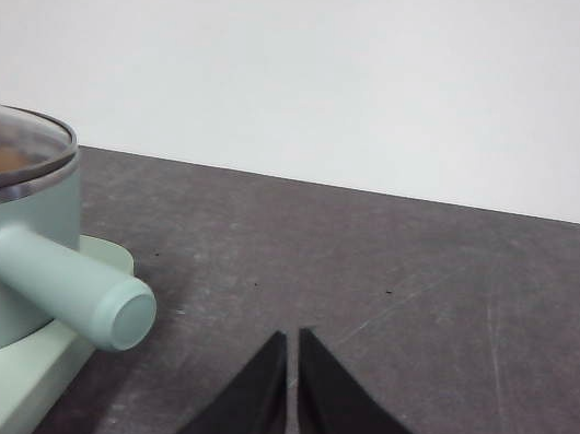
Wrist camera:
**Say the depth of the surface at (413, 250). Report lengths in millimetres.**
562mm.

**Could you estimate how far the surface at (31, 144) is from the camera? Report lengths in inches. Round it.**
12in.

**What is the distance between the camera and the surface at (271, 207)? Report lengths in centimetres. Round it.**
63cm.

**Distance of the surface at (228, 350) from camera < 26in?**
Yes.

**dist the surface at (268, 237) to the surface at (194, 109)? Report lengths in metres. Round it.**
0.27m.

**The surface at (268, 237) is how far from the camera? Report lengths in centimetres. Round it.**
55cm.

